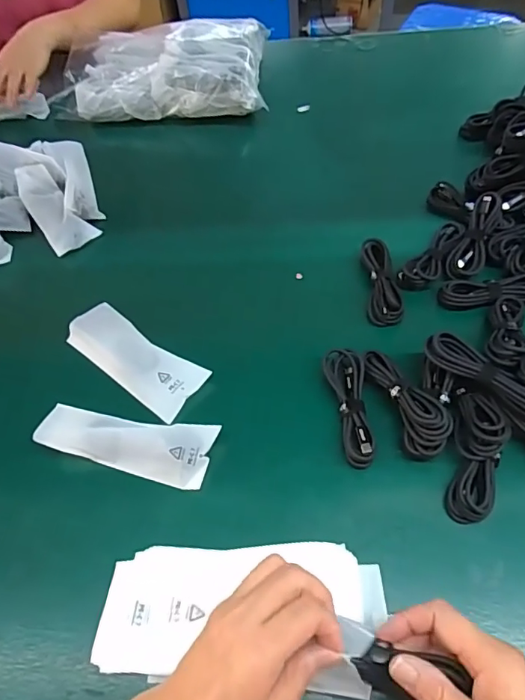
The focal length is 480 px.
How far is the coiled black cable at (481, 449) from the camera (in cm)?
40.9
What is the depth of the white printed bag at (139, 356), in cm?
49.1
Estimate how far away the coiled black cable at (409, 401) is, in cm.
43.7
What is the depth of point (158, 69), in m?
0.727
